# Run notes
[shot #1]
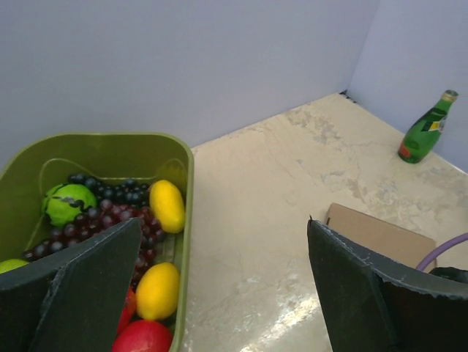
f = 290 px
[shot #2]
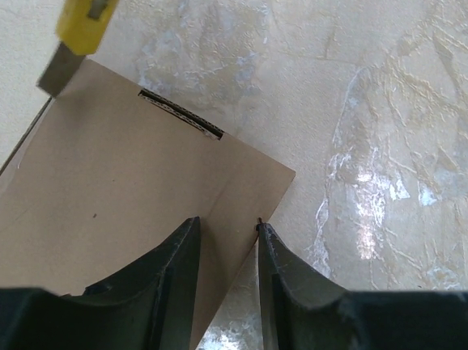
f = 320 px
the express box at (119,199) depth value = 15.6 cm.
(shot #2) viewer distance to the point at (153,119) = 16.1 cm.
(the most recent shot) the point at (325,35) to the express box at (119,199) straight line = 15.3 cm.
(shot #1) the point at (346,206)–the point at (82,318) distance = 60.3 cm.
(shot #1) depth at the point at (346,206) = 62.3 cm.
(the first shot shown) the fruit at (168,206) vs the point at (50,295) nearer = The point at (50,295).
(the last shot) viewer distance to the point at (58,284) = 15.3 cm.
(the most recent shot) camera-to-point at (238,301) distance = 17.2 cm.
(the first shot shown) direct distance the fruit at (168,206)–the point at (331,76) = 66.5 cm.
